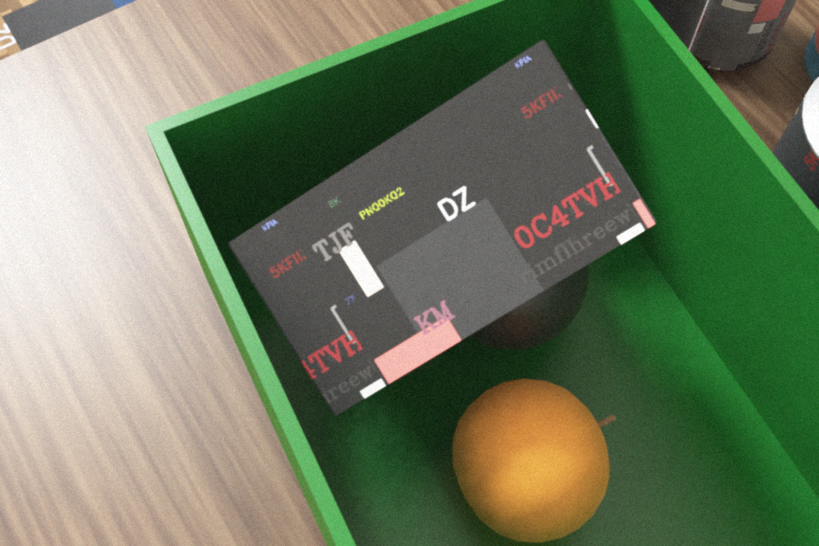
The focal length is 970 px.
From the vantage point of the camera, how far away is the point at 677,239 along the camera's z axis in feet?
1.414

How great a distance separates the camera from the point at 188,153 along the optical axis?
1.220 feet

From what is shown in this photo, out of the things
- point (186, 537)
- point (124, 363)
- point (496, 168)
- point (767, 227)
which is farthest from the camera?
point (124, 363)

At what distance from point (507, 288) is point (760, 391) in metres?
0.158

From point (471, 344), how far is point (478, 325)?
0.116m

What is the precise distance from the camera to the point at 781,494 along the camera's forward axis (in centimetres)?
41.1

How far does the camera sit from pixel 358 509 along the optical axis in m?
0.407

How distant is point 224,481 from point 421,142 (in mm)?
182

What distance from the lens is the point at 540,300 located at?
392 millimetres

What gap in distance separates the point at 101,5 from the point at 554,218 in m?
1.296

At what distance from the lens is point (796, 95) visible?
1.683ft

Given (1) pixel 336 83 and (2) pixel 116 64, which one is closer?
(1) pixel 336 83

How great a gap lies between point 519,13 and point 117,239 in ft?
0.726

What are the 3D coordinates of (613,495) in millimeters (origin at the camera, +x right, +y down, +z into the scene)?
(87, 95, 411)

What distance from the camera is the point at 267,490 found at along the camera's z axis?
414 millimetres

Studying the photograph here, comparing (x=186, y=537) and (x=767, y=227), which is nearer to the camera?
(x=767, y=227)

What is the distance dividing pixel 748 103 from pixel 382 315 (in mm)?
280

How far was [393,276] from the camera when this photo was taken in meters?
0.330

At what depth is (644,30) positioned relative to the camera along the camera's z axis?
0.386m

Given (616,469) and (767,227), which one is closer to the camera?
(767,227)

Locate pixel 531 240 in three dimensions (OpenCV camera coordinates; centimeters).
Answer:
(4.1, -1.1, 32.3)

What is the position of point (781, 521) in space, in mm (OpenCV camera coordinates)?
(156, 104, 406)

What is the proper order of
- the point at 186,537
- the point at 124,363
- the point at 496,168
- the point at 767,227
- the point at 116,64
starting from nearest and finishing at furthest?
1. the point at 496,168
2. the point at 767,227
3. the point at 186,537
4. the point at 124,363
5. the point at 116,64
